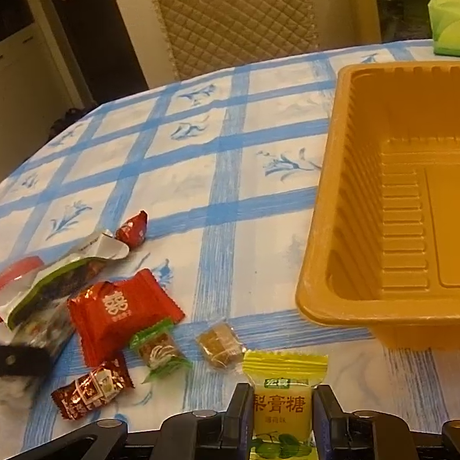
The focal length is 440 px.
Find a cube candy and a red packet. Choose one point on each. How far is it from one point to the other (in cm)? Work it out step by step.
Cube candy: pixel (217, 346), depth ≈ 23.5 cm
Red packet: pixel (122, 314), depth ≈ 25.0 cm
Gap across the image ≈ 6.4 cm
Depth gap = 25.0 - 23.5 = 1.5 cm
Distance = sqrt(gap across the image^2 + depth gap^2) = sqrt(6.4^2 + 1.5^2) = 6.6 cm
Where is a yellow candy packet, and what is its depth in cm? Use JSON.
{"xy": [284, 406], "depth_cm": 13.6}
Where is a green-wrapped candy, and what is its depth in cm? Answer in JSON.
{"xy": [159, 351], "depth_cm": 23.7}
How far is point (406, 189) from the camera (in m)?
0.31
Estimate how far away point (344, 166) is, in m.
0.24
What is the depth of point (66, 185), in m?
0.45
